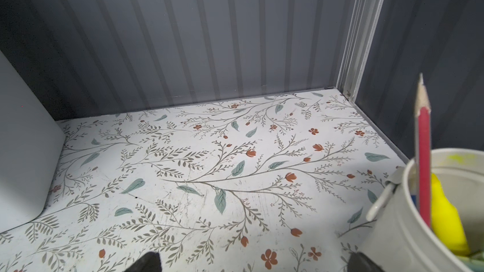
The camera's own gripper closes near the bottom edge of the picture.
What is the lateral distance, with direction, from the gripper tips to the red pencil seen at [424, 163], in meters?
Probably 0.102 meters to the right.
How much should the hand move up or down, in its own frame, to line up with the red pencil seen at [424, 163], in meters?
You'd move 0.031 meters up.
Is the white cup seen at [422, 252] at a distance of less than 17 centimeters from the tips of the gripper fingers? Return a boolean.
true
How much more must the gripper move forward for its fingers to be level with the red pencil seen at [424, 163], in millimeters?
Around 37 millimeters forward.
